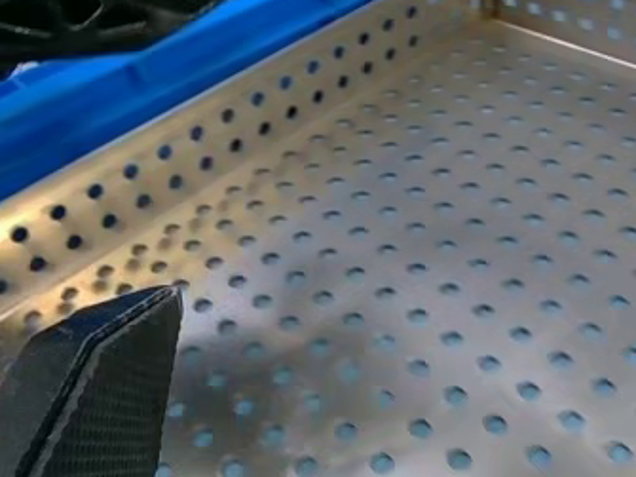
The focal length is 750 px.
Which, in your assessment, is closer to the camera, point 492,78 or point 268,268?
point 268,268

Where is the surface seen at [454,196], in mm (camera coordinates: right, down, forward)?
(52, -16, 282)

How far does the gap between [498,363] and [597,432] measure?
0.035m

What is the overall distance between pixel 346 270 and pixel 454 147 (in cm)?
8.0

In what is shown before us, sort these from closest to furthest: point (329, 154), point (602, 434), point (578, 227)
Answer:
point (602, 434)
point (578, 227)
point (329, 154)

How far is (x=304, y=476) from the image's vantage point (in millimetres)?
208

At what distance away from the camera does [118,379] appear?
8.0 centimetres

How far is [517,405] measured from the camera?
211 millimetres

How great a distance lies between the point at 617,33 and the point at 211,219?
0.631ft

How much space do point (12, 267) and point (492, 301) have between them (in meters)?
0.167

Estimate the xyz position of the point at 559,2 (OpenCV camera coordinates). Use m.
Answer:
(0.110, -0.108, 0.337)

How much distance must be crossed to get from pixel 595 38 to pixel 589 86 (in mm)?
28

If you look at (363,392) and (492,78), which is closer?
(363,392)

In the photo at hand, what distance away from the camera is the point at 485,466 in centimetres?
19.9

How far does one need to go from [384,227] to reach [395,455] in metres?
0.095

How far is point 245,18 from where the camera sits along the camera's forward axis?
303mm

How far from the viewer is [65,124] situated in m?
0.284

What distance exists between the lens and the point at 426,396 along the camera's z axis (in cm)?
21.8

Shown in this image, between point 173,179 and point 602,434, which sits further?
point 173,179

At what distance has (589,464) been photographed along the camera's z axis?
19.4cm

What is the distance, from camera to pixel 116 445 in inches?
3.07

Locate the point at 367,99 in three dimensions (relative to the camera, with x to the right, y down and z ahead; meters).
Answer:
(0.022, -0.063, 0.338)

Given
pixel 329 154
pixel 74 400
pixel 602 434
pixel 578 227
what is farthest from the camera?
pixel 329 154
